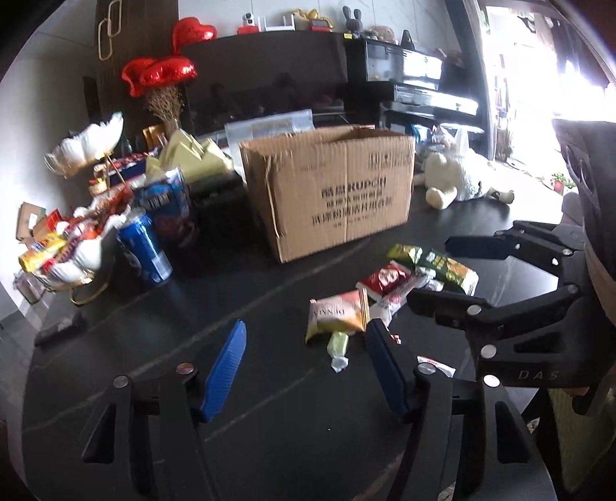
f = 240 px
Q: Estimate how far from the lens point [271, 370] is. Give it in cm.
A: 21.0
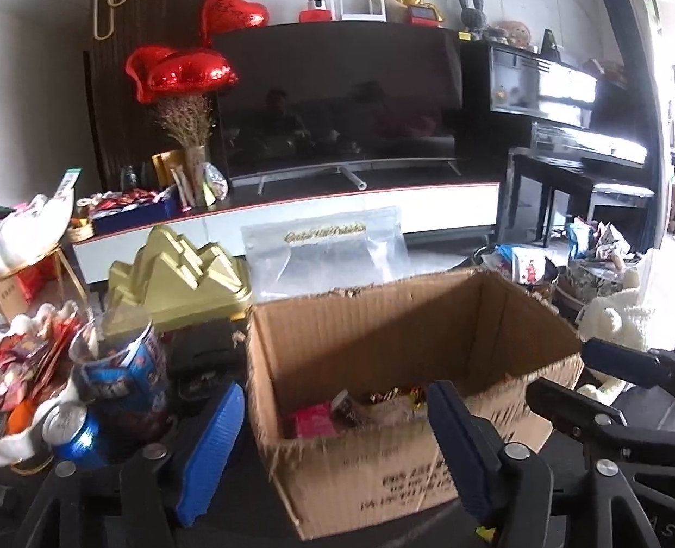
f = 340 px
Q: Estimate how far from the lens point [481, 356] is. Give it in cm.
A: 33.0
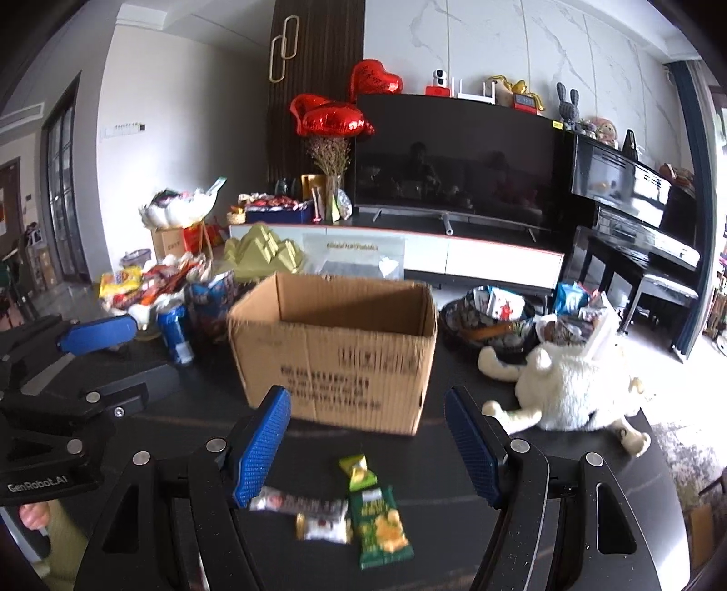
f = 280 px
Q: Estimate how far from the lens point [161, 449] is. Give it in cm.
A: 27.1
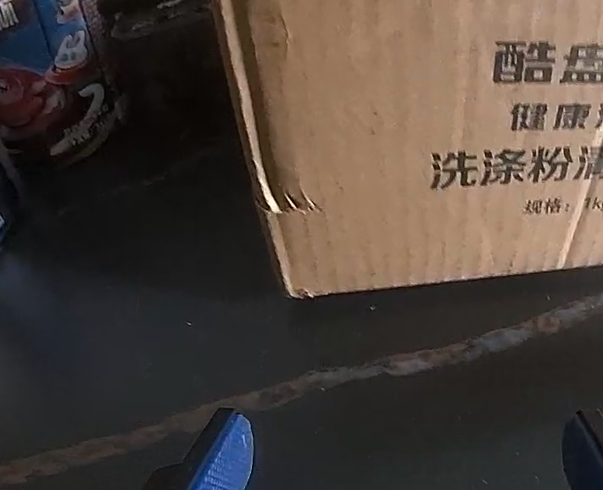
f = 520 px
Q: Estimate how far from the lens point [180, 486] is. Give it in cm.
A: 9.0
